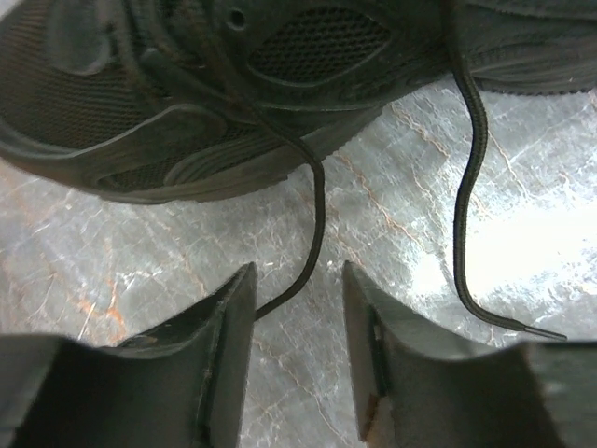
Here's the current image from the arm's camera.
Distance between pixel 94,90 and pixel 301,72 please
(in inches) 2.3
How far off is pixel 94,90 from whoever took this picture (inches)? 3.9
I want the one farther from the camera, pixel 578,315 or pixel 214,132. pixel 578,315
